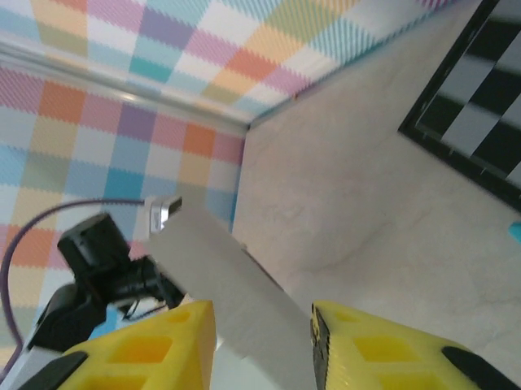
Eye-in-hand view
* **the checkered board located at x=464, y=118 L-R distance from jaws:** right by 20.6 centimeters
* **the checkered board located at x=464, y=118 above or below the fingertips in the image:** above
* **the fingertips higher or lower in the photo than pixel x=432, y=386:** higher
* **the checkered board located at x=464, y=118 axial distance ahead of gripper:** 25.3 centimeters
